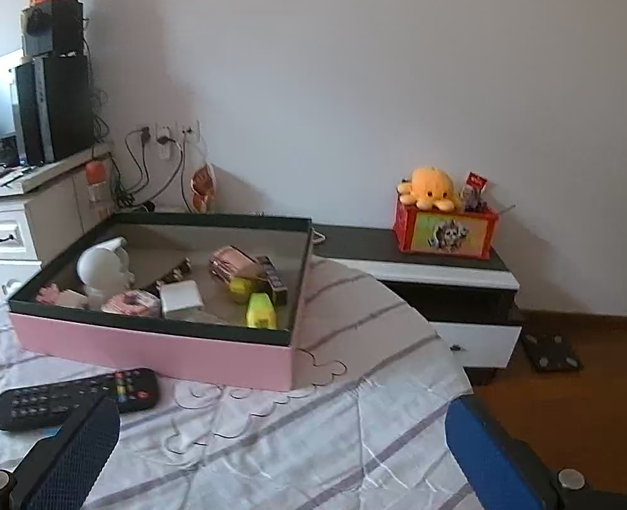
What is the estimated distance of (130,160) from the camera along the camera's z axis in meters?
1.369

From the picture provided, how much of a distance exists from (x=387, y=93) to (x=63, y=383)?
127.2 centimetres

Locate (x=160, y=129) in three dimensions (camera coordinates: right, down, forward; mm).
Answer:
(-559, -479, 1327)

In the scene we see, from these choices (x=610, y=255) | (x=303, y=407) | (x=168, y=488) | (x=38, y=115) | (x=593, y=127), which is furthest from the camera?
(x=610, y=255)

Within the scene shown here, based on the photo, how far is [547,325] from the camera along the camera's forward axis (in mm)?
1547

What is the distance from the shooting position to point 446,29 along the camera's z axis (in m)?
1.134

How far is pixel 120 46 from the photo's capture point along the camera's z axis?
1.190 metres

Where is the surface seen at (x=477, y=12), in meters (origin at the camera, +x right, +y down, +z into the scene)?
(0.588, -0.856, 1.095)

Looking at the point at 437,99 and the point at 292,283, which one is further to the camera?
the point at 437,99

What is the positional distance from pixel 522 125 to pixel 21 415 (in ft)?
5.118

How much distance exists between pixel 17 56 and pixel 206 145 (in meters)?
0.885

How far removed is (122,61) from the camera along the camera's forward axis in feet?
3.980

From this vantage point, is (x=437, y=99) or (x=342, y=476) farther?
(x=437, y=99)

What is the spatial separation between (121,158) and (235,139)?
0.468 m

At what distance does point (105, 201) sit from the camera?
118.6 cm

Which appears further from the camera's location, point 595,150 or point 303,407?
point 595,150

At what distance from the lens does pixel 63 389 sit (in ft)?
0.839

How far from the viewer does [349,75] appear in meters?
1.228

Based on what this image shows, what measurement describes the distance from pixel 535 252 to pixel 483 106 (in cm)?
63.8

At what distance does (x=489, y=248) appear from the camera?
1.237 metres

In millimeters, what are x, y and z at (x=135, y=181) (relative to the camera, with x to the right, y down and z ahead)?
(-685, -298, 1402)

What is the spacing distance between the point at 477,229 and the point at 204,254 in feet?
3.260

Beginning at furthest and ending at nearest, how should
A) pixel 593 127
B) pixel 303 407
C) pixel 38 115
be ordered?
pixel 593 127 → pixel 38 115 → pixel 303 407
